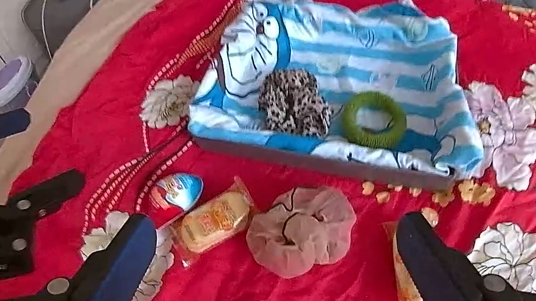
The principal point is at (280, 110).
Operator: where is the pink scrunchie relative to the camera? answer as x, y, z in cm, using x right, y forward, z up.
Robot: 2.5, 27.2, -8.8
